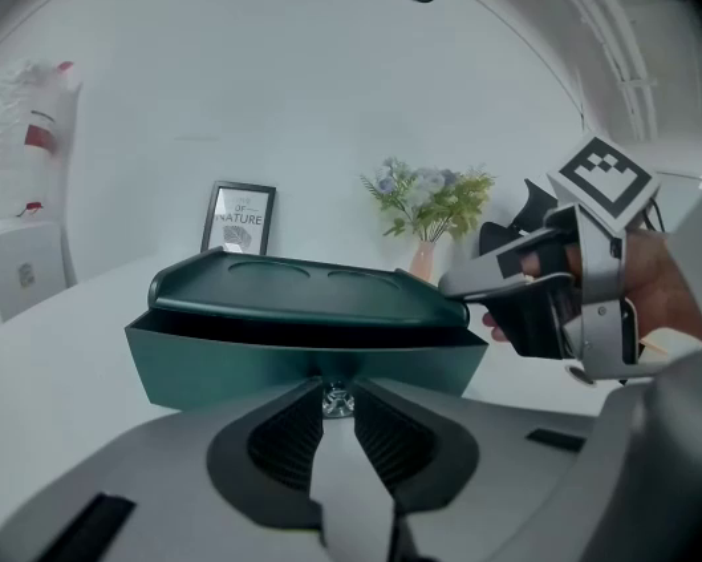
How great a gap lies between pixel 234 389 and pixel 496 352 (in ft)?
2.104

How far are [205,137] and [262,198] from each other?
0.225 m

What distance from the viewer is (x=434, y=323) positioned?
0.154m

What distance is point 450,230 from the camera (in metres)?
0.469

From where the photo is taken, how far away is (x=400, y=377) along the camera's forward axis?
0.126 metres

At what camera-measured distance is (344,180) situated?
0.486 meters

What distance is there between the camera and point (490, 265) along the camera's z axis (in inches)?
5.32

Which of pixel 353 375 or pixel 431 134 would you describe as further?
pixel 431 134

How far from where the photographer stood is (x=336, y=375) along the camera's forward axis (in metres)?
0.113

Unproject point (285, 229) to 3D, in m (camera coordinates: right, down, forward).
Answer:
(-0.163, -0.132, 0.480)

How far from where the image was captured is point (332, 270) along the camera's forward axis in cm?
23.2

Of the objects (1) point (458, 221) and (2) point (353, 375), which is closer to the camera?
(2) point (353, 375)

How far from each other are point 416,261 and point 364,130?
36.9 cm

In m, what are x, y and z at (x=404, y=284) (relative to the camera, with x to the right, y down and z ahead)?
(0.062, 0.005, 0.232)

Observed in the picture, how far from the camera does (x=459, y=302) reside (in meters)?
0.169

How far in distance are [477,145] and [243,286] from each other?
0.816 meters

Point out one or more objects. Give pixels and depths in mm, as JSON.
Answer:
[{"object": "drawer", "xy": [300, 371], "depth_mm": 108}]

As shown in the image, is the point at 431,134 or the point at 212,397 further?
the point at 431,134
